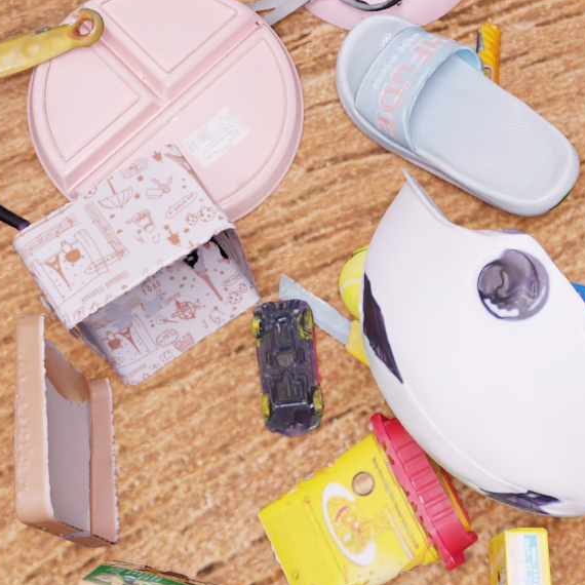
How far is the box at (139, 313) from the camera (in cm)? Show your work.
Edge pixels: (208, 193), (17, 514)
Real size ~ 26.3 cm
Apparent size = sqrt((208 - 17)**2 + (514 - 193)**2) = 374 px
Focal length ~ 940 px
Depth = focal length * real size / apparent size = 940 * 26.3 / 374 = 66.1 cm
